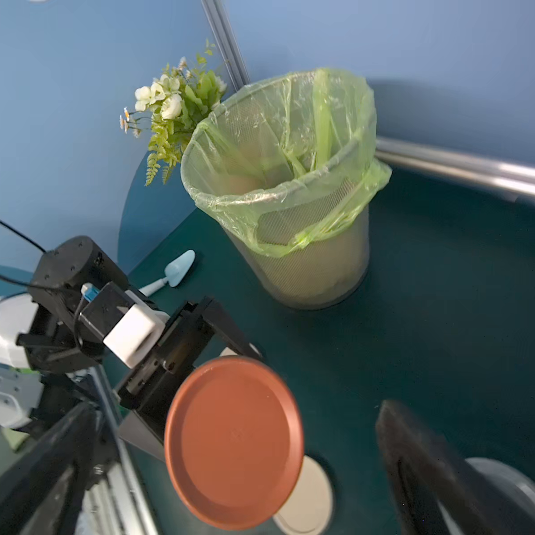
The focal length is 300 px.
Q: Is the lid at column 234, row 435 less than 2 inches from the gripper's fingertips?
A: no
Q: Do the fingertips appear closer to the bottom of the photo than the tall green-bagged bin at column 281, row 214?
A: yes
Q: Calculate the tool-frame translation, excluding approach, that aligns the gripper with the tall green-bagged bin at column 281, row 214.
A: right by 2.2 inches; down by 1.1 inches
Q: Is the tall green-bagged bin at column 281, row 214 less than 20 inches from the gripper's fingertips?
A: yes
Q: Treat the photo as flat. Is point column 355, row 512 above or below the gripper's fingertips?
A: below
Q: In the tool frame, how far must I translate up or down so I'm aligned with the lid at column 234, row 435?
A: down by 3.0 inches
